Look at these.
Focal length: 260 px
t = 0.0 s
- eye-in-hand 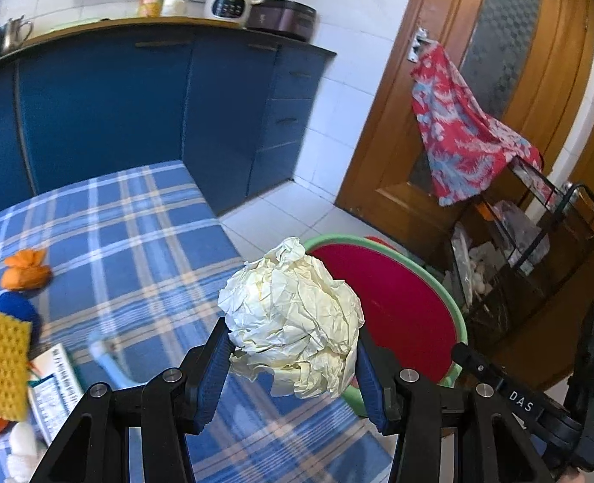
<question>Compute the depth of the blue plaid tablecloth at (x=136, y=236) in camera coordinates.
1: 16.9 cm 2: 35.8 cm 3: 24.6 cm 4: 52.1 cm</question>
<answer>3: 24.6 cm</answer>
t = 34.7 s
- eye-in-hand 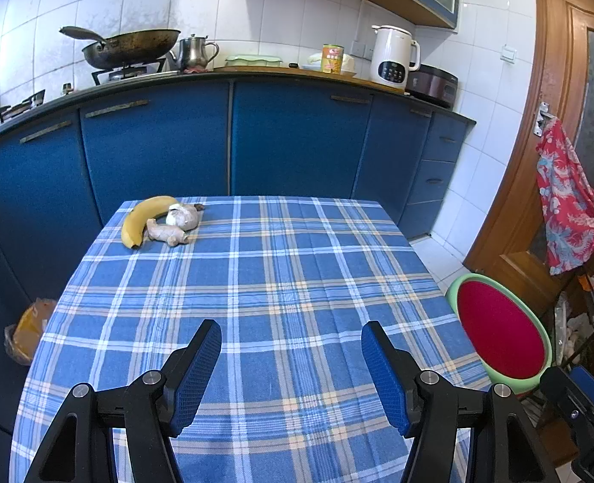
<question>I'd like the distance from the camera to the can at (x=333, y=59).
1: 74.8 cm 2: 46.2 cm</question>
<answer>1: 74.8 cm</answer>
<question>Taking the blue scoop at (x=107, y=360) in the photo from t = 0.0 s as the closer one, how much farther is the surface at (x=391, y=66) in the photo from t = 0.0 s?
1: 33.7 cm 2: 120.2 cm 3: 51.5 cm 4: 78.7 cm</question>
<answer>4: 78.7 cm</answer>
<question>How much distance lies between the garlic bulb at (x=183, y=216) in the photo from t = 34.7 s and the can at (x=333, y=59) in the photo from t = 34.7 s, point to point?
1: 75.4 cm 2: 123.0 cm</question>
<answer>1: 75.4 cm</answer>
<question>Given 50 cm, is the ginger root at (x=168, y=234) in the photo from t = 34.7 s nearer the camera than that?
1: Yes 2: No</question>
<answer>1: Yes</answer>
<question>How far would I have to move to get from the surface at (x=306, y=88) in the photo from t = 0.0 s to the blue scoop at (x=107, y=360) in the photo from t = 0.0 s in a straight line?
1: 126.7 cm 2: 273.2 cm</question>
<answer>1: 126.7 cm</answer>
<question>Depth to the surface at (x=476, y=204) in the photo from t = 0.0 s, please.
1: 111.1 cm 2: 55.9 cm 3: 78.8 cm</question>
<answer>3: 78.8 cm</answer>
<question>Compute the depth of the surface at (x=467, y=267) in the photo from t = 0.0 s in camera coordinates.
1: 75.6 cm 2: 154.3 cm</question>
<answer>1: 75.6 cm</answer>
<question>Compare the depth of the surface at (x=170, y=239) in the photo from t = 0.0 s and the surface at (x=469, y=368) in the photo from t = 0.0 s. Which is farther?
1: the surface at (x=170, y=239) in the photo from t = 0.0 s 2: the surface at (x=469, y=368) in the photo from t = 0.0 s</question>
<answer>1: the surface at (x=170, y=239) in the photo from t = 0.0 s</answer>
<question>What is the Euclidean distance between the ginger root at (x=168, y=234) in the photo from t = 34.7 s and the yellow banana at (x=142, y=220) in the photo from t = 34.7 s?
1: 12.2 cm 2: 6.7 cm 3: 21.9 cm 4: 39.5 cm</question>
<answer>2: 6.7 cm</answer>
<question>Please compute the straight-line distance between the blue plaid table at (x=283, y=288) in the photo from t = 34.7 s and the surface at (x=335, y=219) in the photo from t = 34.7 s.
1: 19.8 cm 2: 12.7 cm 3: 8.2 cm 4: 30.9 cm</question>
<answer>1: 19.8 cm</answer>
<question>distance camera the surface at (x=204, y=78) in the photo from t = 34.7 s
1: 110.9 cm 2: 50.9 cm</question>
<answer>2: 50.9 cm</answer>
